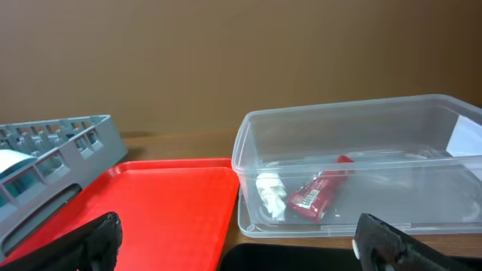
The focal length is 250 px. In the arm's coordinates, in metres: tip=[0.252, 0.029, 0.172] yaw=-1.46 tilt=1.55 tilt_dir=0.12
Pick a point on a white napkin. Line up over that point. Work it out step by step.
White napkin: at (270, 195)
Spot straight below the gripper: below the picture
Offset right in the picture: about 0.019 m
Offset up in the picture: about 0.169 m
Picture right, in the arm's axes = (cos(yaw), sin(yaw)) = (cos(-1.46), sin(-1.46)) = (0.111, -0.994)
Picture up, in the arm's axes = (-sin(yaw), cos(yaw)) = (0.994, 0.111)
Move = offset right * picture right + offset up * picture up = 0.019 * (0.111, -0.994) + 0.169 * (0.994, 0.111) = (0.170, 0.000) m
New position = tip + move = (0.252, 0.029) + (0.170, 0.000) = (0.422, 0.029) m
Distance to move = sqrt(0.170^2 + 0.000^2) = 0.170 m
Lined up already (within 0.02 m)? 0.170 >= 0.02, so no
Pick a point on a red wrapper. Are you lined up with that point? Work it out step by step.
Red wrapper: at (320, 191)
Spot straight below the gripper: below the picture
Offset right in the picture: about 0.076 m
Offset up in the picture: about 0.155 m
Picture right, in the arm's axes = (cos(yaw), sin(yaw)) = (cos(-1.46), sin(-1.46)) = (0.111, -0.994)
Picture up, in the arm's axes = (-sin(yaw), cos(yaw)) = (0.994, 0.111)
Move = offset right * picture right + offset up * picture up = 0.076 * (0.111, -0.994) + 0.155 * (0.994, 0.111) = (0.163, -0.058) m
New position = tip + move = (0.252, 0.029) + (0.163, -0.058) = (0.415, -0.029) m
Distance to move = sqrt(0.163^2 + (-0.058)^2) = 0.173 m
Lined up (within 0.02 m)? 0.173 >= 0.02, so no
